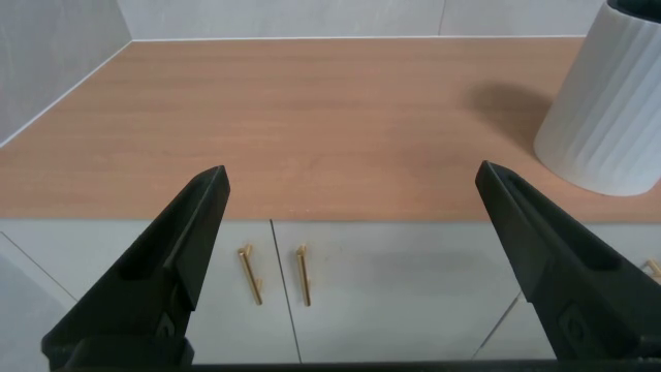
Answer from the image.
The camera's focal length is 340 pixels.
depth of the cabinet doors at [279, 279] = 0.538 m.
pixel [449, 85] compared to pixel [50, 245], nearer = Pixel [50, 245].
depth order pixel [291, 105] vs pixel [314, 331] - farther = Pixel [314, 331].
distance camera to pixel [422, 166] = 0.454 m.
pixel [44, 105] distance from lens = 0.585 m.
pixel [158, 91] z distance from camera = 0.630 m.
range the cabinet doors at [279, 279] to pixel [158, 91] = 0.420 m.
